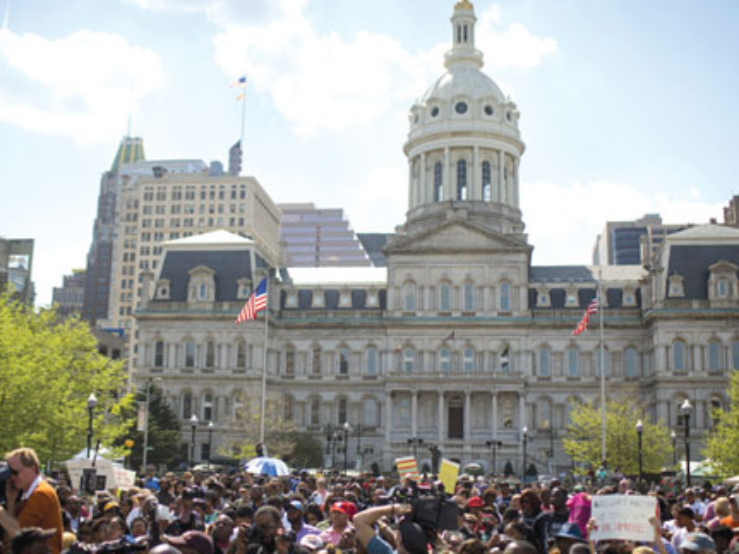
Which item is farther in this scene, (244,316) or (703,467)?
(244,316)

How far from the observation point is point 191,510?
15.3 metres

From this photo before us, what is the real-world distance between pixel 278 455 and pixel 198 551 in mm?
67777

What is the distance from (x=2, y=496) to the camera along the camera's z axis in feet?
36.4

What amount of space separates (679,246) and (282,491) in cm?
6310

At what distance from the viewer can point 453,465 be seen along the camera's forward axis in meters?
25.3

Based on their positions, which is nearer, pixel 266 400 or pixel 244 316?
pixel 244 316

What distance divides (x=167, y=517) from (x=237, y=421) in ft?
209

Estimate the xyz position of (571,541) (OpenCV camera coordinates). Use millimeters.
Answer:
(2317, 3025, 11301)

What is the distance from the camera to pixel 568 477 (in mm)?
62368

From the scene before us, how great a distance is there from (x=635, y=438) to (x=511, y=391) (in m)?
18.1

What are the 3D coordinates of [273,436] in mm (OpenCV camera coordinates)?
(-7607, 12622, 77561)

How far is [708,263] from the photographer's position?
79.1m

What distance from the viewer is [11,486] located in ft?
35.7

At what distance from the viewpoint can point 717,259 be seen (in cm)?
7921

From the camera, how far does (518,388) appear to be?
79.0 m

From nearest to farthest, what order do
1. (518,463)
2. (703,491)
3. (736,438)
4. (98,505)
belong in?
(98,505)
(703,491)
(736,438)
(518,463)

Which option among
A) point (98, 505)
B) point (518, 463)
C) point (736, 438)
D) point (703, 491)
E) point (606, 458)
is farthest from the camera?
point (518, 463)

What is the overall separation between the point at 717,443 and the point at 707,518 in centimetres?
2861

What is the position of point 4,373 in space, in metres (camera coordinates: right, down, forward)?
(-15.02, 3.95, 40.05)

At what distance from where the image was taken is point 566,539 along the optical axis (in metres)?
11.3

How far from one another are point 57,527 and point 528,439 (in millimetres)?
70762

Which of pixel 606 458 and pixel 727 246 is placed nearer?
pixel 606 458
